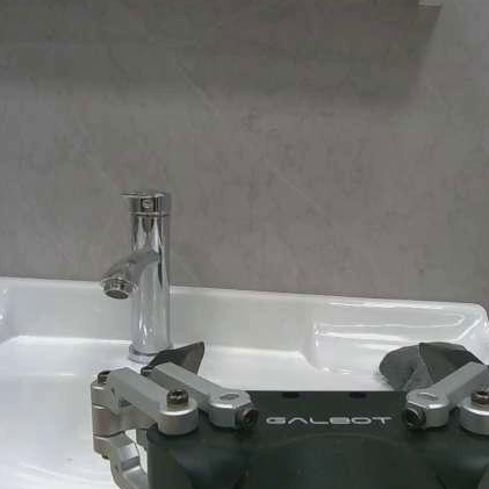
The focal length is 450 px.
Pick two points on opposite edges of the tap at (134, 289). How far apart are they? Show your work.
Actual size ≈ 18.7 cm
Endpoints: (133, 192), (136, 360)
Size in the image = √((136 - 133)² + (360 - 192)²) = 168 px
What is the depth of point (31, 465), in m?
0.430
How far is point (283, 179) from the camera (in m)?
0.557
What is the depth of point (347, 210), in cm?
56.3
